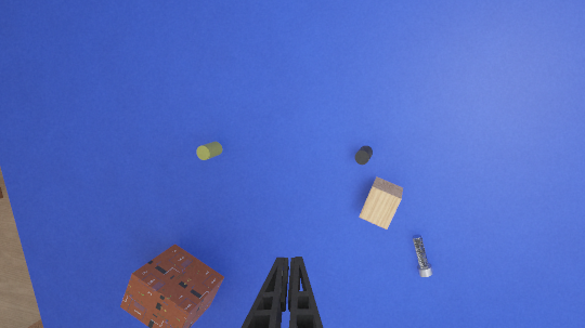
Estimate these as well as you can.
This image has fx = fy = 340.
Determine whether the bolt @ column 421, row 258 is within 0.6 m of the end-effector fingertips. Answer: yes
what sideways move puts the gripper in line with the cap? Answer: right 0.064 m
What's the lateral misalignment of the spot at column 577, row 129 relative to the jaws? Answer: right 0.283 m
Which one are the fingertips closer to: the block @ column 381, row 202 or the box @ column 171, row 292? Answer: the block
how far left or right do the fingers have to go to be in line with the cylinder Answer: left 0.131 m
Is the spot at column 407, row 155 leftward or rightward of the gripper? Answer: right
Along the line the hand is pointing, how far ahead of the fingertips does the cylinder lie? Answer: 0.306 m
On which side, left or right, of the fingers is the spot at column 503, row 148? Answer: right
